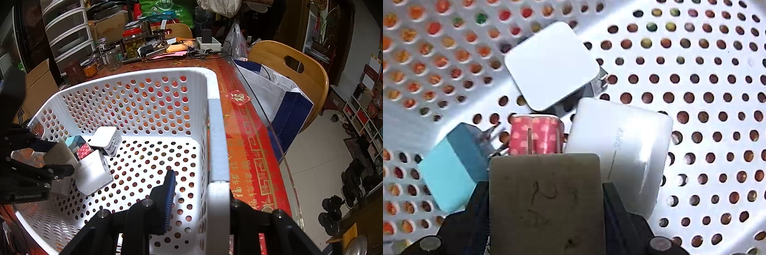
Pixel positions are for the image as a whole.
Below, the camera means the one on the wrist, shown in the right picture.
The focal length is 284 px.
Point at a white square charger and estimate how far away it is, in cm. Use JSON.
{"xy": [550, 66], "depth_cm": 16.2}
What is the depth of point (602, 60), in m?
0.187
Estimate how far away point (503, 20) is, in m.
0.158
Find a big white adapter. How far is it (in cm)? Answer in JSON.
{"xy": [626, 144], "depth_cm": 14.0}
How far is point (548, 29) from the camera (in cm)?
16.8
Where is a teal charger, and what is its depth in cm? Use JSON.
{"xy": [454, 169], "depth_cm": 16.3}
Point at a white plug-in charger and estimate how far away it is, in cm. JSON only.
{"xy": [546, 216], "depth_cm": 10.3}
